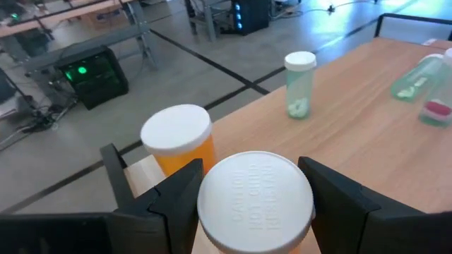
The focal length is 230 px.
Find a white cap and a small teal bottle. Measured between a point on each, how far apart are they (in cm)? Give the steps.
White cap: pixel (256, 200), depth ≈ 8.2 cm
Small teal bottle: pixel (300, 63), depth ≈ 19.5 cm
Gap in the image plane ≈ 9.7 cm
Depth gap = 19.5 - 8.2 = 11.3 cm
Distance = sqrt(gap in the image plane^2 + depth gap^2) = sqrt(9.7^2 + 11.3^2) = 14.9 cm
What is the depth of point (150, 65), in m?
2.847
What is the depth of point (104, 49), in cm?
223.2
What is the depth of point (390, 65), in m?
0.280
